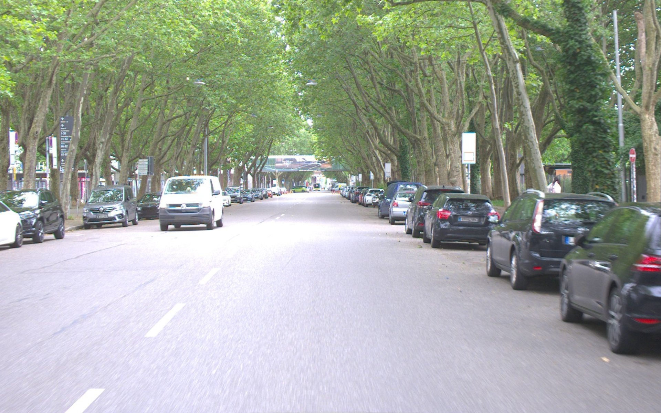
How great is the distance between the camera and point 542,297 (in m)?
17.0

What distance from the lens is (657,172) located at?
47.6 m

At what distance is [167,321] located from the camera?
13.0 meters

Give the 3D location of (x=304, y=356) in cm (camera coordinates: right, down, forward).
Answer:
(-22, 136, 1051)

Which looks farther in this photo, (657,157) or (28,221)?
(657,157)

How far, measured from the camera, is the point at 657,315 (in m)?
10.6

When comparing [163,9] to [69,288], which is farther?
[163,9]

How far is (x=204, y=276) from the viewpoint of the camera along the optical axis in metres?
19.0

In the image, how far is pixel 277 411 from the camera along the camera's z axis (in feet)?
26.3

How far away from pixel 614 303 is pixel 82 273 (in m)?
10.8

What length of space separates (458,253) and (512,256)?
24.9 ft

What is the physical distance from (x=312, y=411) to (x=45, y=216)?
27.3 meters

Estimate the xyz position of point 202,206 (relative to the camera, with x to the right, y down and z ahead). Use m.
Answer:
(-4.42, 0.15, 41.53)

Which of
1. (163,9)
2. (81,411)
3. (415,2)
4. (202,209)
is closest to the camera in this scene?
(81,411)

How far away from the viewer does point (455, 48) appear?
165ft

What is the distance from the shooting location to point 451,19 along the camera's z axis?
131 feet

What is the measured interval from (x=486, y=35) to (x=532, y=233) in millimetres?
31525

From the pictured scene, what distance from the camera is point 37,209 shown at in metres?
34.0

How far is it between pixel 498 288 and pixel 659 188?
104 ft

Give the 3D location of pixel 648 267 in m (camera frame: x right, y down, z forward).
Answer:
(2.91, 0.59, 10.73)

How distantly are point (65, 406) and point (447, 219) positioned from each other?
22.4 m

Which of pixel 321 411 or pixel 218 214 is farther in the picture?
pixel 218 214

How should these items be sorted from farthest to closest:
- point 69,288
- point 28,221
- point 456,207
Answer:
point 28,221
point 456,207
point 69,288
